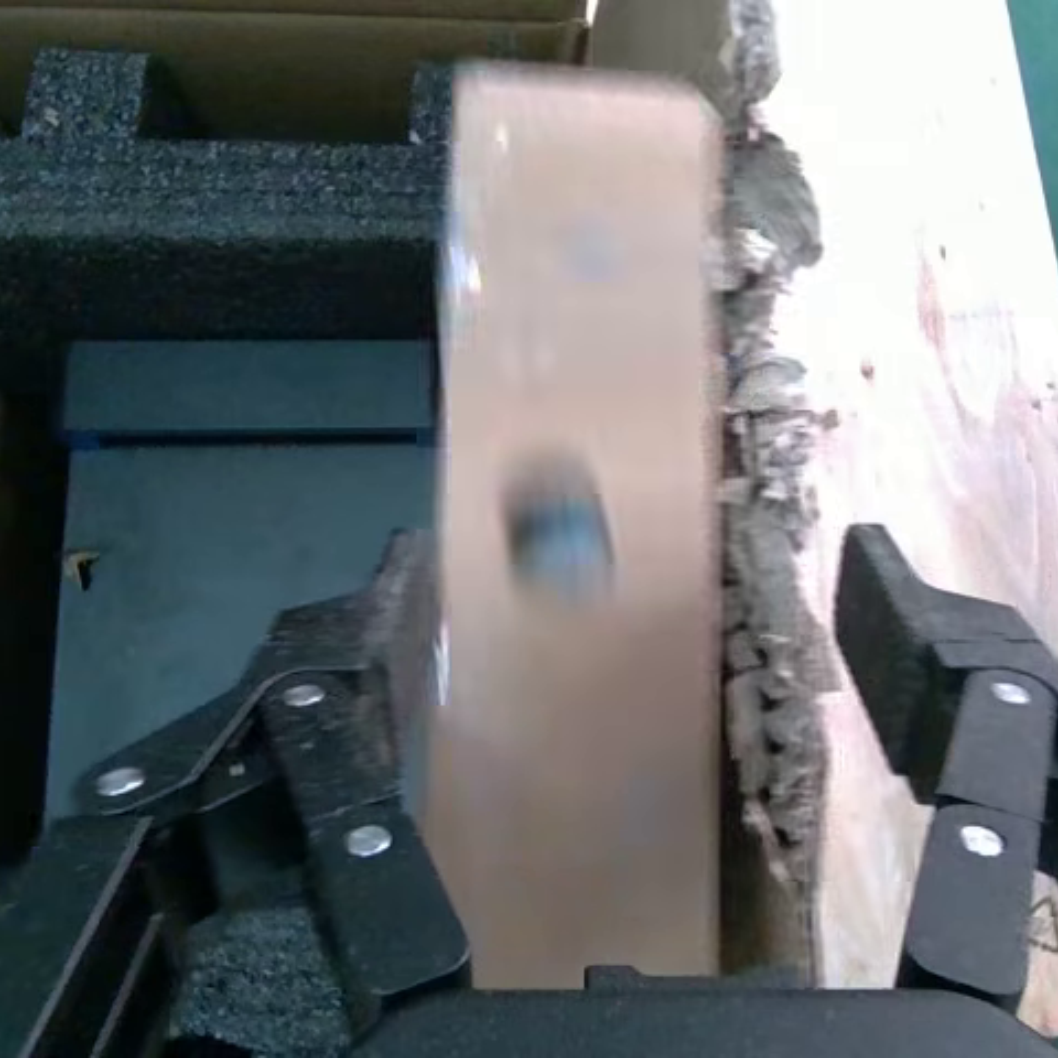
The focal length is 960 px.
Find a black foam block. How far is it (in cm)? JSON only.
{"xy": [84, 230], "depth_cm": 33.7}
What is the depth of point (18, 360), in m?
0.422
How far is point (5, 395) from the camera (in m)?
0.455
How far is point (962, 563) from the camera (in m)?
0.987
